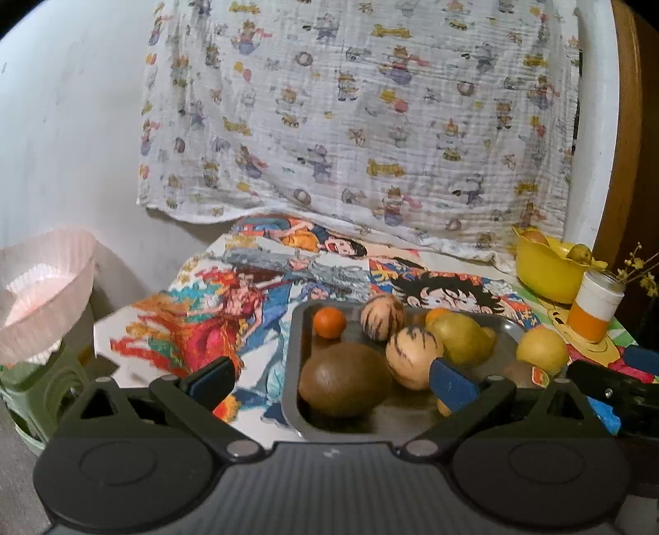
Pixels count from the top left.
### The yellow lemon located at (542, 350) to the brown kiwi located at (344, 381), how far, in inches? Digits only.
8.6

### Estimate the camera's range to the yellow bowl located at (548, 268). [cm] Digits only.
43.7

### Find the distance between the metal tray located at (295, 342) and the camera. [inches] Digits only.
10.6

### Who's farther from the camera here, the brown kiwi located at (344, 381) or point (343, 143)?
point (343, 143)

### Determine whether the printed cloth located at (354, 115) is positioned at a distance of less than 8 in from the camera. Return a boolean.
false

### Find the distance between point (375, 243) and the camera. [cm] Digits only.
59.6

